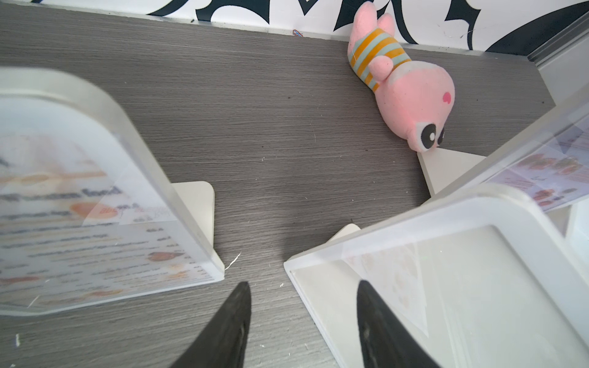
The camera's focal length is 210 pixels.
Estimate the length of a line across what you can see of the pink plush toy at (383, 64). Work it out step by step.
Physical size ≈ 18.3 cm
Endpoints: (351, 32), (443, 126)
Size in the image = √((443 - 351)² + (126 - 32)²) = 132 px
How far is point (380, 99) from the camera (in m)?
0.305
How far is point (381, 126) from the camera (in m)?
0.331
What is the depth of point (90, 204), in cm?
7.9
